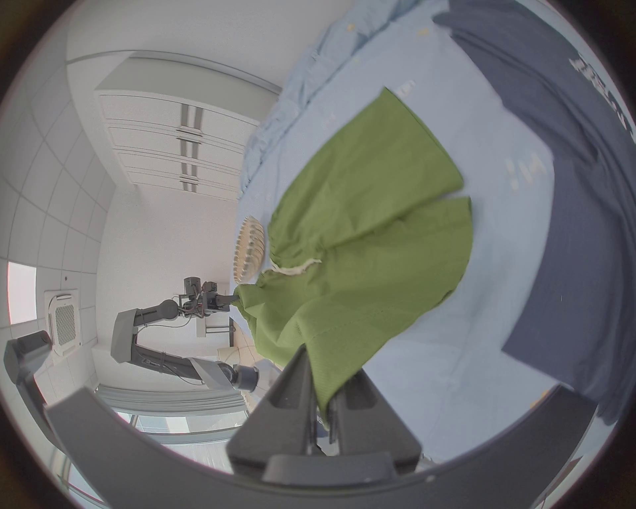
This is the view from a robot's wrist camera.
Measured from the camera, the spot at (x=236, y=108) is 100.0 centimeters away.
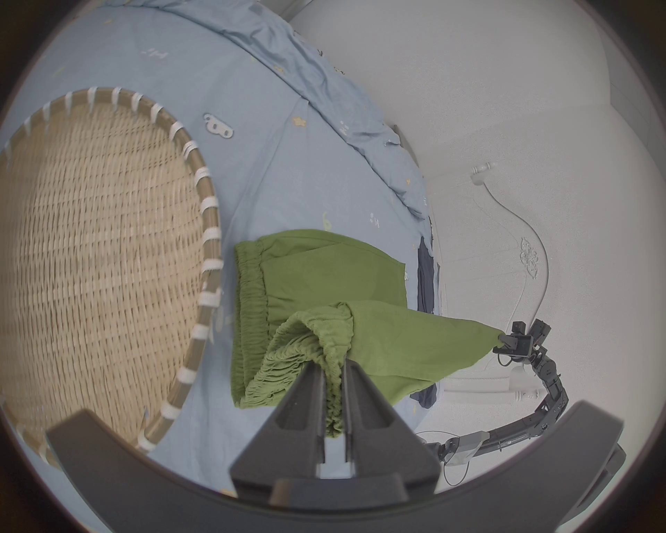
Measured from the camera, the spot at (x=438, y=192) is 114.8 centimeters away.
